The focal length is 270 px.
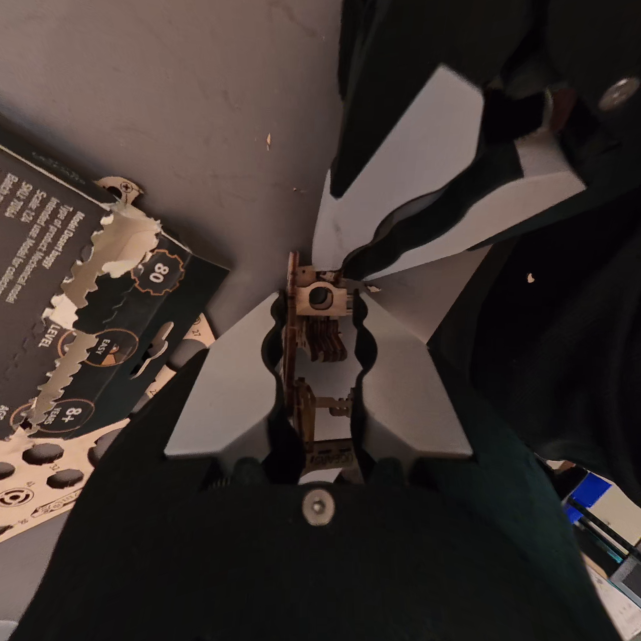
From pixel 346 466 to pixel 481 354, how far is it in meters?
0.203

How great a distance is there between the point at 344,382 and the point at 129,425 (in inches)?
6.34

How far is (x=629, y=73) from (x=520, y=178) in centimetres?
2.7

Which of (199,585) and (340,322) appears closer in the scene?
(199,585)

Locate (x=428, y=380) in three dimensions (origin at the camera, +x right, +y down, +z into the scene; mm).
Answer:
(32, 18, 80)

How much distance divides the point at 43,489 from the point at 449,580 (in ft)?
0.642

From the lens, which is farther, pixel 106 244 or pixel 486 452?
pixel 106 244

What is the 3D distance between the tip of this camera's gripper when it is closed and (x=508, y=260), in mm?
189

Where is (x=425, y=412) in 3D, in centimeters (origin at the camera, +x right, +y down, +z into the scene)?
(2.8, 2.4, 7.1)

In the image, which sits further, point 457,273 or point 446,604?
point 457,273

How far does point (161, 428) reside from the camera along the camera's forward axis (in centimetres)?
6.7

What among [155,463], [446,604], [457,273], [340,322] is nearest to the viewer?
[446,604]

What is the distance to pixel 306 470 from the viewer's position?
12.0 cm

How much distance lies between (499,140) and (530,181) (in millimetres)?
16

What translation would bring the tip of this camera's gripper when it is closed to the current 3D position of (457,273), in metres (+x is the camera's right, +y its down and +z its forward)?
(0.108, -0.022, 0.061)

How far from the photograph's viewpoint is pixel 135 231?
9.4cm

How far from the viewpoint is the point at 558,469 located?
0.526 m

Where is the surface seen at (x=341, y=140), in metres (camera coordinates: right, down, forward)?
(0.005, -0.046, 0.069)

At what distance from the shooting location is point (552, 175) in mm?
75

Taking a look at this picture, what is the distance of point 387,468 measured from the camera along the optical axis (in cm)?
5.8

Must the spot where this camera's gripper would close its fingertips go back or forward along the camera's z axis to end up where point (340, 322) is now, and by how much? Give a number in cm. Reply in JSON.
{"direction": "forward", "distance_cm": 3.1}

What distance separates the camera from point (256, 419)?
6.9 cm

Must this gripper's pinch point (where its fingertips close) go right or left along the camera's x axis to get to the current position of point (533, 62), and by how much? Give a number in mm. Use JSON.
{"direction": "right", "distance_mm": 40}

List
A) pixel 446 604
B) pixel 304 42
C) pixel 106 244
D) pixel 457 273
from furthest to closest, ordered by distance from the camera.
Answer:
pixel 457 273 > pixel 304 42 > pixel 106 244 > pixel 446 604

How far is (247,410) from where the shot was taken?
7.2 centimetres

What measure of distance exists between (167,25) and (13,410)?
14.2 cm

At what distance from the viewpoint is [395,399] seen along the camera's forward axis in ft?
0.245
